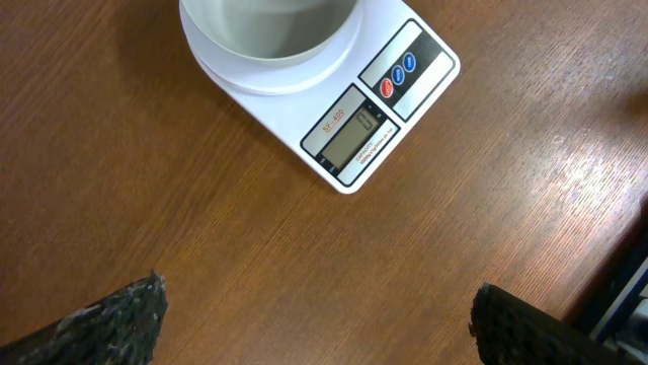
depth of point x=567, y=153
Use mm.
294 mm.

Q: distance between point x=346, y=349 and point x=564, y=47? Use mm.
334 mm.

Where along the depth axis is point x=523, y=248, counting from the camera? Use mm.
292 mm.

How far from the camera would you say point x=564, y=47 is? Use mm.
295 mm.

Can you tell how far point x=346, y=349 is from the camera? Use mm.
287 mm.

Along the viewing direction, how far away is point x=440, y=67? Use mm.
276 mm.

